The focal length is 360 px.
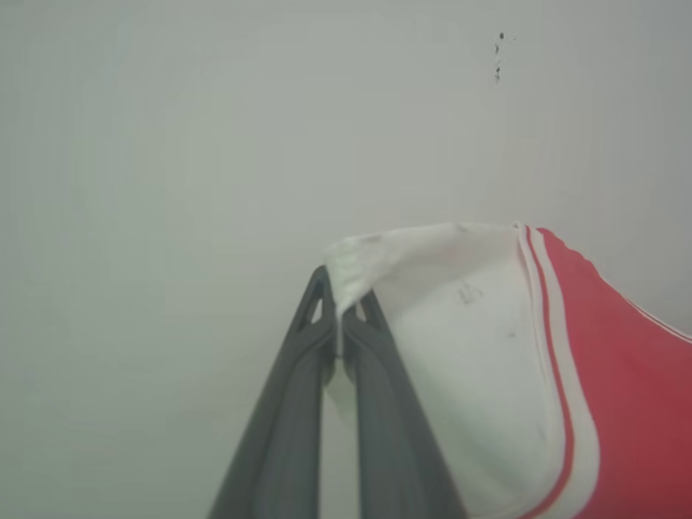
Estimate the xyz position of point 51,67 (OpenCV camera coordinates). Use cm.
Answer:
(-24.5, -16.0, 28.8)

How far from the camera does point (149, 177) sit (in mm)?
314

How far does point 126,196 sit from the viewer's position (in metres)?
0.32

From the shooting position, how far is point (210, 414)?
385 millimetres

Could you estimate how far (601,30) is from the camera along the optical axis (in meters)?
0.28

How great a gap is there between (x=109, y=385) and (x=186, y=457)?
115 mm

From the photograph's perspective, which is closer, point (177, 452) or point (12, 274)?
point (12, 274)

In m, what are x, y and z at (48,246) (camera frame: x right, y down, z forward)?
(-0.277, -0.012, 0.333)

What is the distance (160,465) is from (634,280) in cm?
53.8

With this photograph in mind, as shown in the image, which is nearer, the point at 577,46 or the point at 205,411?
the point at 577,46

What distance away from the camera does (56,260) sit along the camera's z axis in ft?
1.10

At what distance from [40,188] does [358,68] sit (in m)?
0.30

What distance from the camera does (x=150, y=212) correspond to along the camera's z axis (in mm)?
324

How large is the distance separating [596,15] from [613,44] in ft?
0.09

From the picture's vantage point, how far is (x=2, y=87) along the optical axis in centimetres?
29.4

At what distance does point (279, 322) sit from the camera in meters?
0.36
